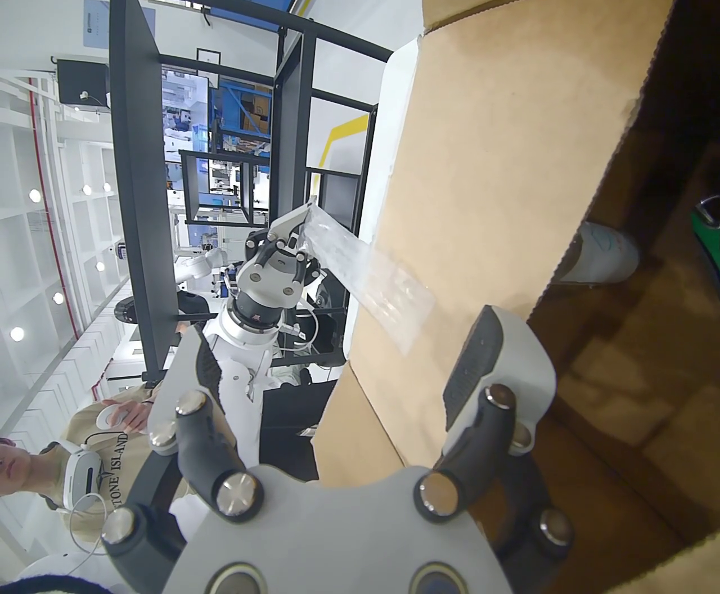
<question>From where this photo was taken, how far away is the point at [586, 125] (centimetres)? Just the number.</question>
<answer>8</answer>
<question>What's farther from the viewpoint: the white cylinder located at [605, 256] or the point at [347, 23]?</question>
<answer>point at [347, 23]</answer>
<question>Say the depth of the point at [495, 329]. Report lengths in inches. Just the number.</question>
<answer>3</answer>
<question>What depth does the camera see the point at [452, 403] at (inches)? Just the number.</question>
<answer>3</answer>
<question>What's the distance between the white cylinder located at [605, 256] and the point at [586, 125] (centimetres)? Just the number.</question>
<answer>11</answer>
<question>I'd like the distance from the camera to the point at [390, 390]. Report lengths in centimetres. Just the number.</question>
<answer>18</answer>
